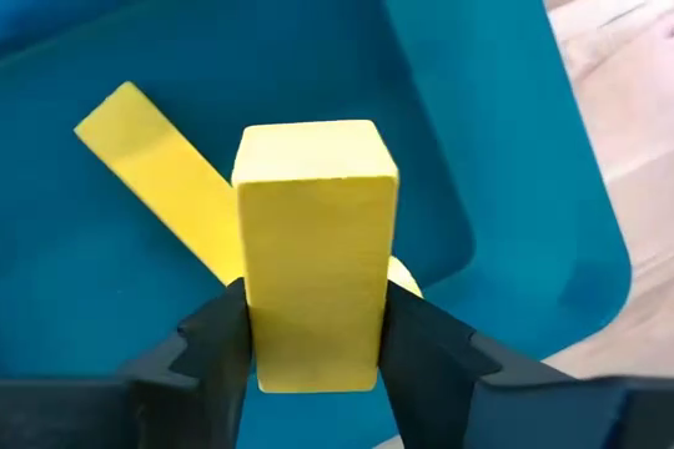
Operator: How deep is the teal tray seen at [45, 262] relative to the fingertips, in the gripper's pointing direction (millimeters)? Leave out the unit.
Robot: 60
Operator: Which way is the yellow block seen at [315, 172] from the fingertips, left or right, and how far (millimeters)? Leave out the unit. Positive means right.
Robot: -4
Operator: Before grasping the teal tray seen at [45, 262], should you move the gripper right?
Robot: no
